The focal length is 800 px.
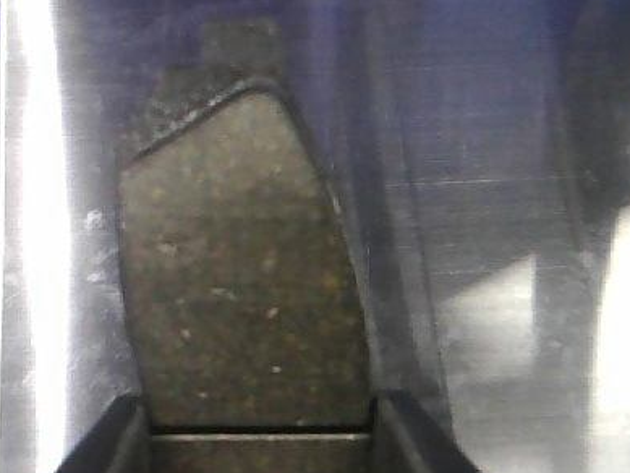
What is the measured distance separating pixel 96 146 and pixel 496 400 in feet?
0.742

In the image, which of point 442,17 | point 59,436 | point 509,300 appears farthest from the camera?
point 442,17

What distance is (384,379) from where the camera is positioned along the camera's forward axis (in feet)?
1.218

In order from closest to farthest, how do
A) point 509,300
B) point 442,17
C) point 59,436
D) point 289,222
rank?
point 289,222, point 59,436, point 509,300, point 442,17

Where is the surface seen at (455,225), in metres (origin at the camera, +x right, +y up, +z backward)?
(0.068, 0.005, -0.395)

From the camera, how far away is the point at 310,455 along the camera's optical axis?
0.116 metres

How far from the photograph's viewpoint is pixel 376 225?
0.389m

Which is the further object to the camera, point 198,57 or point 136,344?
point 198,57

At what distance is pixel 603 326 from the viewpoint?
38.8 cm

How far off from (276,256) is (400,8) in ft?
1.127

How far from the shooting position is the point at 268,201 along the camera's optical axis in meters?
0.109

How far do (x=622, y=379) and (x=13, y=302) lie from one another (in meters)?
0.284

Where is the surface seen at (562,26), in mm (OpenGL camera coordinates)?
(129, 110, -433)

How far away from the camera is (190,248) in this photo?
0.361ft

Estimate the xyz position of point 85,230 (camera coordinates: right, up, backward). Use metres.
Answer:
(-0.110, 0.003, -0.376)

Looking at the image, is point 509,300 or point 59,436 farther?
point 509,300

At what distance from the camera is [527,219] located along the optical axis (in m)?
0.400

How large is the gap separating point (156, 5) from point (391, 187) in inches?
6.10

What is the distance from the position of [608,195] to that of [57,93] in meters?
0.279

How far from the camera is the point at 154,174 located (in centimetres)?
10.8

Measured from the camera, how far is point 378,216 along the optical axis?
0.391 metres

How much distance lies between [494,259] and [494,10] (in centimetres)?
13.7

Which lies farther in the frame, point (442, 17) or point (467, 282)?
point (442, 17)
